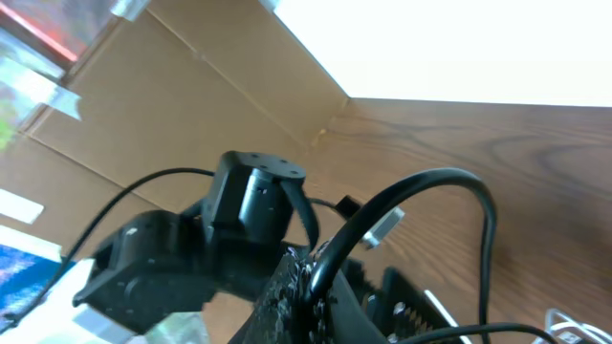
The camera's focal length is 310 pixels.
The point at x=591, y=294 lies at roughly 0.355 m from the camera.
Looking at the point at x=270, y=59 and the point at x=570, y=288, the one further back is the point at x=270, y=59.
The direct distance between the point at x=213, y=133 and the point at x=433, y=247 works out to 0.608 m.
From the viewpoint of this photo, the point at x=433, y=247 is 0.520 m away.
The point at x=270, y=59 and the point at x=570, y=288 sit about 0.789 m from each other.
